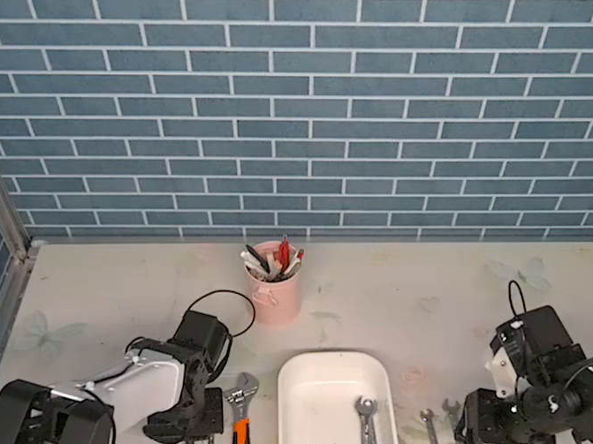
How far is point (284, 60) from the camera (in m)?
0.987
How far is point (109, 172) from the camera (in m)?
1.149
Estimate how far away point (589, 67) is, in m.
0.998
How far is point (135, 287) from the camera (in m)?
1.165
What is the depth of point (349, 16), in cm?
93.2
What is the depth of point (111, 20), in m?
0.937
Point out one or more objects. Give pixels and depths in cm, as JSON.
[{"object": "orange black adjustable wrench", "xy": [247, 386], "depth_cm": 101.9}, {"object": "pink pen cup", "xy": [269, 303], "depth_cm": 104.5}]
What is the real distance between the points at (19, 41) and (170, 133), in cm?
25.6
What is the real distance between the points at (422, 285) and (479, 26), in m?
0.436
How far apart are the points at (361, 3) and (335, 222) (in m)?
0.424
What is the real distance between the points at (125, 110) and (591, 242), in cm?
89.8
